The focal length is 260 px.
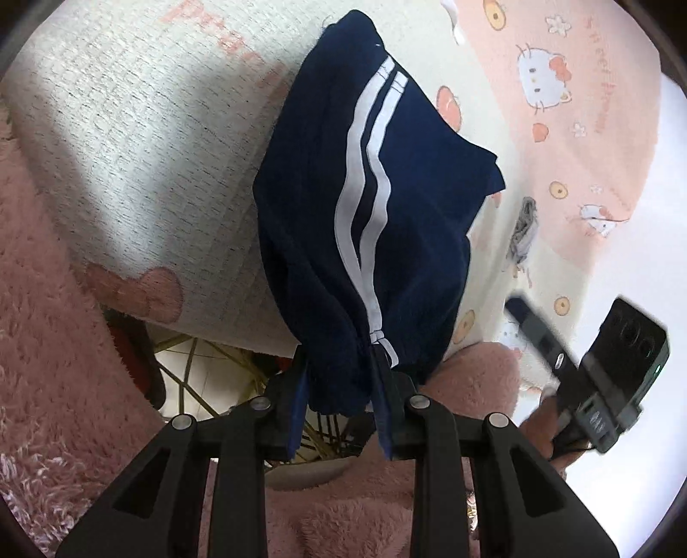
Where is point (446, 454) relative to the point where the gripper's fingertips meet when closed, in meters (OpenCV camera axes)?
(0.028, 0.009, -0.077)

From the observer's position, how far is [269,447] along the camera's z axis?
0.062 meters

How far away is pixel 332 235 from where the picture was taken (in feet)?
0.380

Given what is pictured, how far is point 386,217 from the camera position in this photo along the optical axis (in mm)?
142

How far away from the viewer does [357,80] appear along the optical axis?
3.97 inches

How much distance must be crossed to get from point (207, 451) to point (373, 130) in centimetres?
15.5

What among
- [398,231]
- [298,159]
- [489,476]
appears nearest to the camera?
[489,476]

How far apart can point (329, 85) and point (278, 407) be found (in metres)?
0.131

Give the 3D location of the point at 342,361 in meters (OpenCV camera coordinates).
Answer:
(0.002, 0.032, 0.107)

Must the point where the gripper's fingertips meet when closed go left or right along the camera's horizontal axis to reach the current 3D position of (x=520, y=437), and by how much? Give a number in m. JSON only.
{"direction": "right", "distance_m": 0.056}

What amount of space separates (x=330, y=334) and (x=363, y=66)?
13.1 centimetres

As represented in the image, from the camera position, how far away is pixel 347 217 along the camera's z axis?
0.120m

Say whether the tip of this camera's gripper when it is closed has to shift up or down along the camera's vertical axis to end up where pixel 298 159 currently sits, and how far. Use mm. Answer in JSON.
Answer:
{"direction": "up", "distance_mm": 87}

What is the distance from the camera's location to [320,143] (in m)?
0.103

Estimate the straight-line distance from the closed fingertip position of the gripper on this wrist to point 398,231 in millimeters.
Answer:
76

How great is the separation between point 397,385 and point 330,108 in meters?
0.118

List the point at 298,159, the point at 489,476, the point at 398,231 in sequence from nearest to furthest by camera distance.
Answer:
the point at 489,476 → the point at 298,159 → the point at 398,231

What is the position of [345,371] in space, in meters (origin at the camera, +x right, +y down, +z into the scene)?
(0.003, 0.037, 0.108)

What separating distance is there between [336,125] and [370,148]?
0.082 feet

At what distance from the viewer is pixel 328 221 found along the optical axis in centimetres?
11.4

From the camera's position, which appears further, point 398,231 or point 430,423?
point 398,231

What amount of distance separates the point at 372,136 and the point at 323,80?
4.0 centimetres

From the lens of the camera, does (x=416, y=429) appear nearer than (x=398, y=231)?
Yes

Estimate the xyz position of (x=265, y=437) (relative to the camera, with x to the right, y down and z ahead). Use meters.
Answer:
(-0.021, 0.044, 0.065)

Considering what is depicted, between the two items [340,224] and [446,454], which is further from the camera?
[340,224]

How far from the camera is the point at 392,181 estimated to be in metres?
0.141

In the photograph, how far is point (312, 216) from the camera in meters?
0.110
